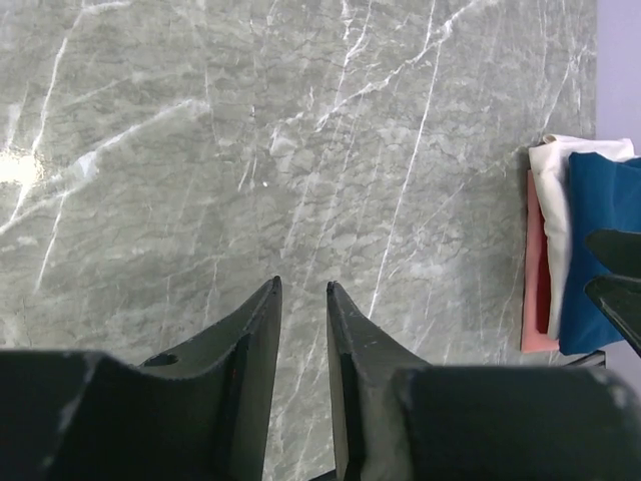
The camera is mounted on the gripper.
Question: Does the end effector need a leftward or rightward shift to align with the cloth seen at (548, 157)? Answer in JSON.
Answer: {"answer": "right"}

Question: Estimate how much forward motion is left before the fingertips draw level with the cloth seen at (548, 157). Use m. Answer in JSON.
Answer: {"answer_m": 0.290}

